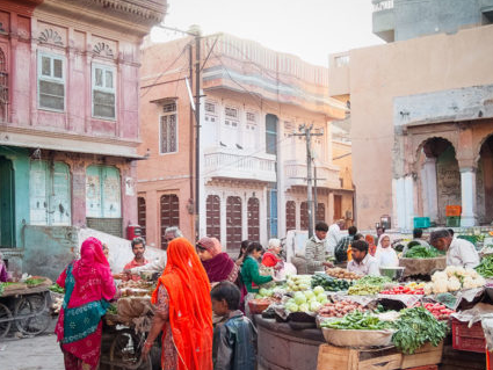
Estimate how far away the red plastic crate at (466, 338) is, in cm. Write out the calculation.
Edge pixels: (451, 339), (485, 339)
Actual span ~ 30.1 cm
Span in pixels = 485 - 451 = 34 px
Focal length ~ 600 px
Depth = focal length * actual span / span in pixels = 600 * 30.1 / 34 = 531.2 cm
